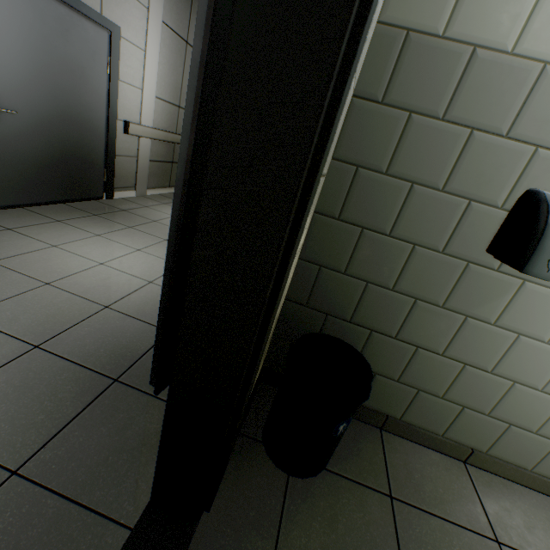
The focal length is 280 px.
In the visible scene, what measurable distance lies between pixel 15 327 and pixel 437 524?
243 cm

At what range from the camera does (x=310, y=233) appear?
1.38m

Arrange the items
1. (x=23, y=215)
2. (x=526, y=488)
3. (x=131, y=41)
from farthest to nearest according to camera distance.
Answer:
(x=131, y=41) → (x=23, y=215) → (x=526, y=488)

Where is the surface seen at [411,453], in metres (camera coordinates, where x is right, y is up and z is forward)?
(0.78, -1.02, 1.57)

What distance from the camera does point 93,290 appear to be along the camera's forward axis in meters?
2.11

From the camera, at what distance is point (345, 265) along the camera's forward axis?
140 centimetres

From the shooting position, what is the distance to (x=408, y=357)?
149 cm

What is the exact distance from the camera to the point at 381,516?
1.23 meters

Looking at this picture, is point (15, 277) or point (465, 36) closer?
point (465, 36)

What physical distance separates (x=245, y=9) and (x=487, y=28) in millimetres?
1072

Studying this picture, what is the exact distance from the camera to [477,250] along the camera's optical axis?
1244 mm

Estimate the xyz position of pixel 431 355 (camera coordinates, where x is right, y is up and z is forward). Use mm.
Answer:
(832, -426, 1459)

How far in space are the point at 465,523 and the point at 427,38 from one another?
2111mm

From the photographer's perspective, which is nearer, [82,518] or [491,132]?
[82,518]

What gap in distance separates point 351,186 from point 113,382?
1571 mm

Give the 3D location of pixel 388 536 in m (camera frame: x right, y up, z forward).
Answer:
(0.48, -1.11, 1.16)

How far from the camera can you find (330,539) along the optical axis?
1099 millimetres

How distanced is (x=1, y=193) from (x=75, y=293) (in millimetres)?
1880

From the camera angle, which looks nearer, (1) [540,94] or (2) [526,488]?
(1) [540,94]

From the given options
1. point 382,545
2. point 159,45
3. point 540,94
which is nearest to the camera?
point 540,94

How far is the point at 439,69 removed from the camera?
1062mm

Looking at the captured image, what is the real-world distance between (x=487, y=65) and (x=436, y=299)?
961 mm

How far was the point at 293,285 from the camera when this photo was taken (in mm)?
1500
